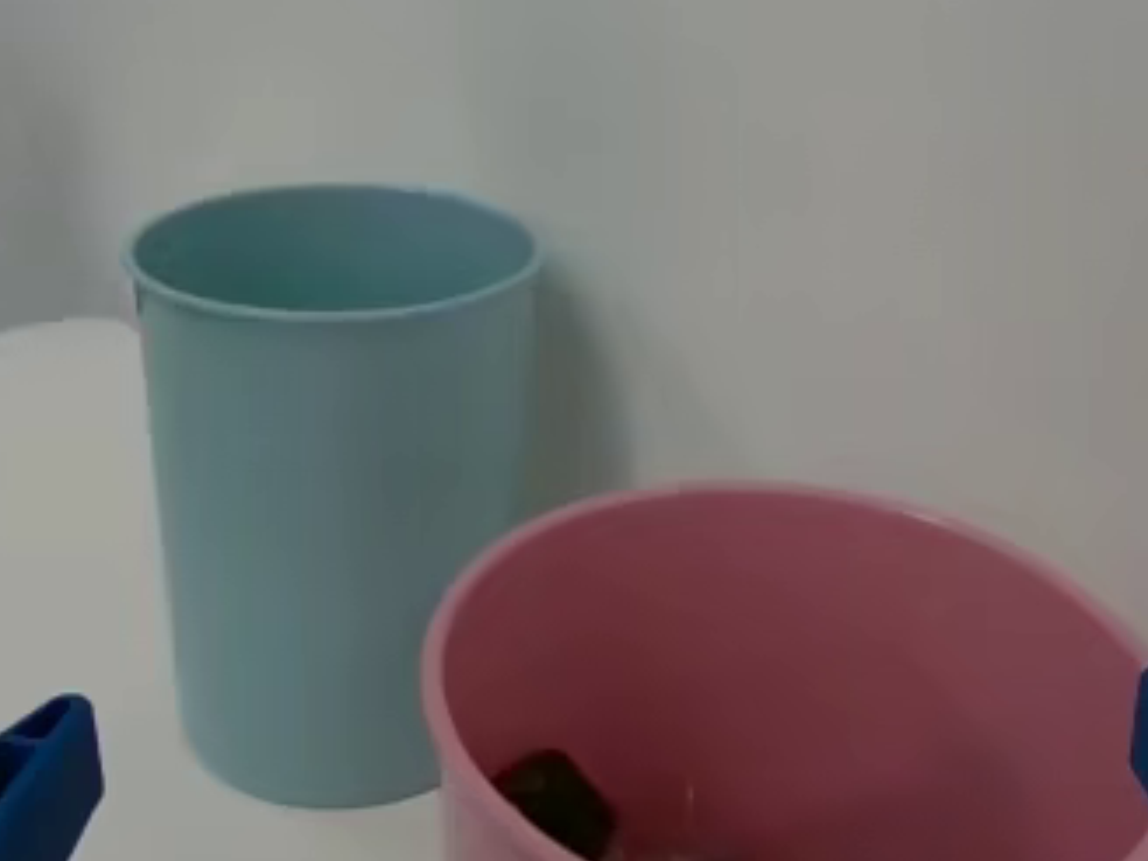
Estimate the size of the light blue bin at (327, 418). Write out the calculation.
Physical span ~ 26.2 cm
Opposite edges: (332, 187), (332, 803)
Apparent span = 803 - 187 = 616 px
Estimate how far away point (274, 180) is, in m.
0.801
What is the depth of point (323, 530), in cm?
51.5
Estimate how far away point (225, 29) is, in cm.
80.9
